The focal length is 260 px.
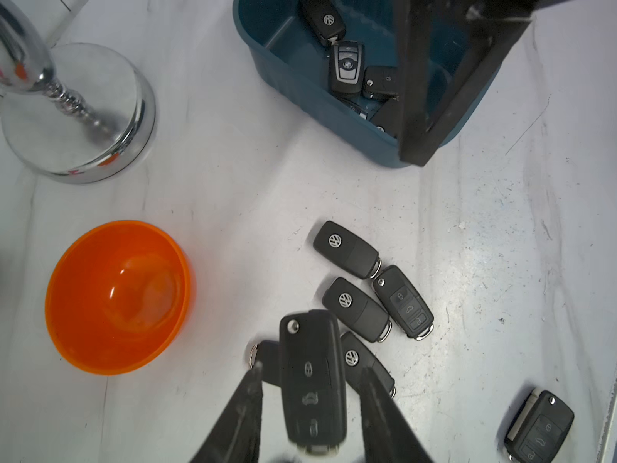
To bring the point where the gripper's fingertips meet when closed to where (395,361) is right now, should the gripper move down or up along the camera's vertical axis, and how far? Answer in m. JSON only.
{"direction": "down", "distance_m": 0.066}

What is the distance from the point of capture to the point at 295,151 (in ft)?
0.931

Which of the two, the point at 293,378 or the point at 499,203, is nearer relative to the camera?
the point at 293,378

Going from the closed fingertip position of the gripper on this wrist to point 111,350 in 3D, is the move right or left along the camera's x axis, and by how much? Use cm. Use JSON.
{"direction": "left", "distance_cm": 15.4}

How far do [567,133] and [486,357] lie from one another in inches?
10.12

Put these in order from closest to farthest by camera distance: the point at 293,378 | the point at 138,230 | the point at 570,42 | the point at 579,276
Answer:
1. the point at 293,378
2. the point at 138,230
3. the point at 579,276
4. the point at 570,42

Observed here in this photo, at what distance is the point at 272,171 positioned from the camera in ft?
0.914

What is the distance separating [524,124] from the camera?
0.988ft

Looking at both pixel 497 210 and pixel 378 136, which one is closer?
pixel 378 136

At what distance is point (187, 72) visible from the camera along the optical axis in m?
0.295

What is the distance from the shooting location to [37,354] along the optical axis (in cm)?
23.9

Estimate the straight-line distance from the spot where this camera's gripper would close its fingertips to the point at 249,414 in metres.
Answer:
0.025

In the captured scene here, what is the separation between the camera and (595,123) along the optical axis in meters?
0.305

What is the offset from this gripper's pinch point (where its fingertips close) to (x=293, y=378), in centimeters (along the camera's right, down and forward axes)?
(-0.6, 1.8, 3.3)

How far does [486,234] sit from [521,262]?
4.4cm

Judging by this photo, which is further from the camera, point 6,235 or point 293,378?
point 6,235

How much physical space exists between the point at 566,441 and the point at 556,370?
5.8cm

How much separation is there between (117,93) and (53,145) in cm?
7.8

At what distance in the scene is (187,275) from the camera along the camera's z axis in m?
0.206

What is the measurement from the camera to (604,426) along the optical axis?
248mm

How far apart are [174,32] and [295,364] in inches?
14.36

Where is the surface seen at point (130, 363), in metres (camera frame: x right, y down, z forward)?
(-0.135, 0.093, 0.193)

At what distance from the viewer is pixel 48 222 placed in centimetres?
26.0

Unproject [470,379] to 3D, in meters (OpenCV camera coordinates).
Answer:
(0.154, 0.132, 0.250)

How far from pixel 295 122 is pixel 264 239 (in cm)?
12.8

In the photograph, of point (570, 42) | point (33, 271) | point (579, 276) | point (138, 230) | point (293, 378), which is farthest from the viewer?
point (570, 42)

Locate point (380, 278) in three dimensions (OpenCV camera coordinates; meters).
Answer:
(0.068, 0.042, 0.247)
